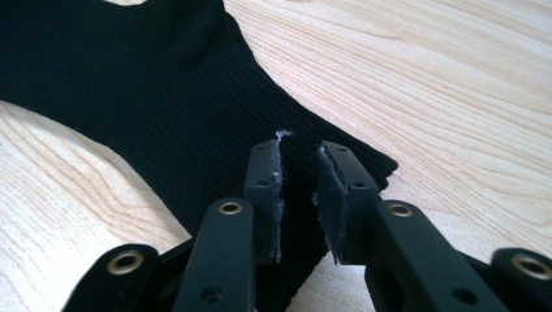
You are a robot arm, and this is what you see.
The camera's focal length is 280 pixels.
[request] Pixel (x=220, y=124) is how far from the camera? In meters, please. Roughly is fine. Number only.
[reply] 0.12
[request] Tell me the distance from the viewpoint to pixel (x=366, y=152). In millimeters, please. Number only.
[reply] 116
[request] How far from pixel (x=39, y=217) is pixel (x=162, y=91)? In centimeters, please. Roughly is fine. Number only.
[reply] 7
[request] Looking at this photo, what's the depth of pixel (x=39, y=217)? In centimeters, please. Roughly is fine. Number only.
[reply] 11
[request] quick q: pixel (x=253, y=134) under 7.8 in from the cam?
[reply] Yes
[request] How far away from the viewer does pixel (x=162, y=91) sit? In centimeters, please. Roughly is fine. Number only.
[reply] 13
